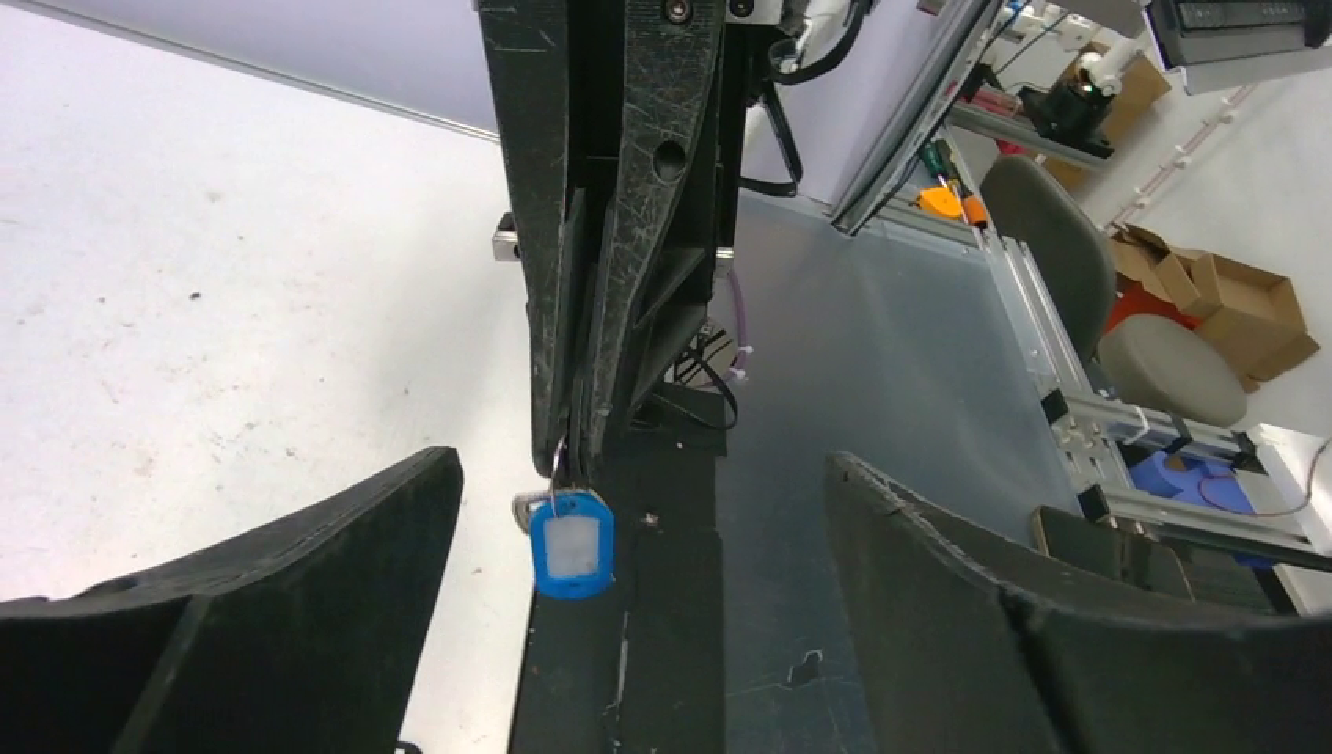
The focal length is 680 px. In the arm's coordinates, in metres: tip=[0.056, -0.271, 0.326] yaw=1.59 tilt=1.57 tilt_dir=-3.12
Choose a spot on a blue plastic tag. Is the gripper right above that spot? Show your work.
Blue plastic tag: pixel (570, 534)
Spot straight below the gripper: (606, 520)
Gap right in the picture ~ -0.008 m
Gap up in the picture ~ -0.004 m
Picture right, in the arm's axes = (cos(yaw), sin(yaw)) = (cos(1.59), sin(1.59)) = (-0.019, 1.000)
Picture up, in the arm's axes = (-sin(yaw), cos(yaw)) = (-1.000, -0.019)
Move = gap right * picture right + gap up * picture up = -0.008 * (-0.019, 1.000) + (-0.004) * (-1.000, -0.019) = (0.004, -0.008) m
Target = tip + move = (0.056, -0.271) + (0.004, -0.008) = (0.060, -0.279) m
Length of the move = sqrt(0.004**2 + (-0.008)**2) = 0.009 m
Lined up (within 0.02 m)? 0.009 < 0.02, so yes
